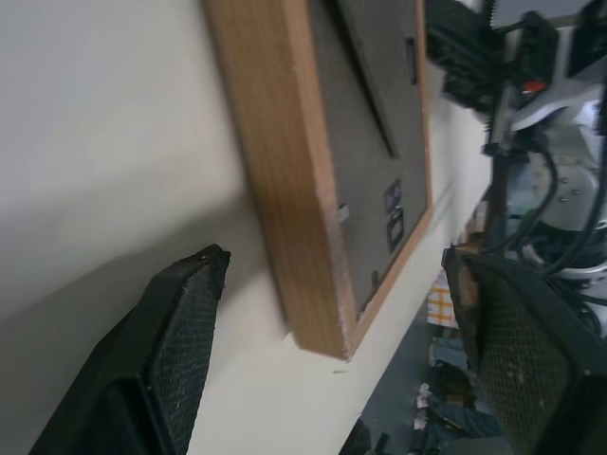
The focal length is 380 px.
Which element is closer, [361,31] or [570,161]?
[361,31]

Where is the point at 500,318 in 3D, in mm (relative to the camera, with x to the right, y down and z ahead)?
(40, 18, 75)

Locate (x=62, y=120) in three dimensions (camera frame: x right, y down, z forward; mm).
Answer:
(-47, -21, 72)

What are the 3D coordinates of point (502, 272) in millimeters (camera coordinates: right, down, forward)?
(41, 9, 78)

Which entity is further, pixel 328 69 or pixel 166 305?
pixel 328 69

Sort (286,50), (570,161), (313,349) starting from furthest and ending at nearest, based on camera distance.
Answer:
1. (570,161)
2. (313,349)
3. (286,50)

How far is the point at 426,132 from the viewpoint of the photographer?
0.612ft

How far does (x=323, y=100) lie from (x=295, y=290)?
0.059 metres

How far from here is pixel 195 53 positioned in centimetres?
9.3

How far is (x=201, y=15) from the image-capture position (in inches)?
3.64

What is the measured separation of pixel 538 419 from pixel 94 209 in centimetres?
9.3

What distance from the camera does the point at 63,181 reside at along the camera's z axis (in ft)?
0.241

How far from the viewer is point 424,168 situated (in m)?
0.191

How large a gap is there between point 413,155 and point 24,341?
0.159m

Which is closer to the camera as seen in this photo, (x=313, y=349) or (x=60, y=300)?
(x=60, y=300)

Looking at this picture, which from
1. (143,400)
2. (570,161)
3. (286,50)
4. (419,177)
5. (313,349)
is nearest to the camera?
(143,400)

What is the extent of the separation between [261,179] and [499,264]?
0.064m

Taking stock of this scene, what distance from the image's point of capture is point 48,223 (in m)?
0.072

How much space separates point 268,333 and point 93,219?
0.073 metres

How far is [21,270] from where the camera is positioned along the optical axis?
7.0 cm

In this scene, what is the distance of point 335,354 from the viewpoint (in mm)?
125

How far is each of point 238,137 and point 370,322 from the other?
0.268ft

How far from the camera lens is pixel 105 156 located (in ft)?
0.260
